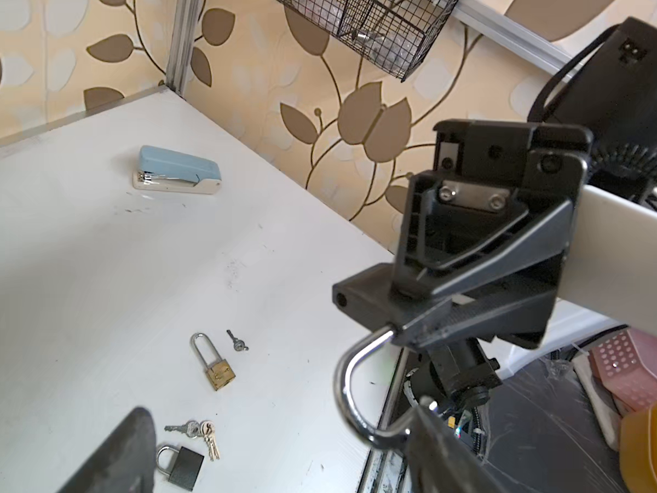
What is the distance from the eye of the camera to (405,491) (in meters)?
0.504

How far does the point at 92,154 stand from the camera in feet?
1.938

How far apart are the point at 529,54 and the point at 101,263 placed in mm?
690

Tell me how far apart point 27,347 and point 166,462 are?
20.1 centimetres

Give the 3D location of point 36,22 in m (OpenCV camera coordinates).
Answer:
(-0.450, -0.323, 0.492)

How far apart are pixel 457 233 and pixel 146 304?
444mm

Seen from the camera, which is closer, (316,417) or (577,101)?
(577,101)

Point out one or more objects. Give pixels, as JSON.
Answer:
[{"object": "shackle", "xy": [346, 392]}]

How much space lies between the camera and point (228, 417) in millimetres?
452

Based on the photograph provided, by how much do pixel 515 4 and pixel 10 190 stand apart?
0.799 m

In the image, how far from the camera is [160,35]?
0.736 meters

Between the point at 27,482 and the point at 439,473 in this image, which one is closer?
the point at 439,473

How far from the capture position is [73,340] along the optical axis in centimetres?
41.6

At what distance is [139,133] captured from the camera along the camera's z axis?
675 millimetres

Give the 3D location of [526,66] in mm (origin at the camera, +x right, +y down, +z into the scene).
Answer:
(308, -269, 605)

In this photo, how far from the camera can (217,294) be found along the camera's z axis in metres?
0.544

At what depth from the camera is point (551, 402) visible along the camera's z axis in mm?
726

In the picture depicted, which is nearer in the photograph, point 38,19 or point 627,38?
point 627,38
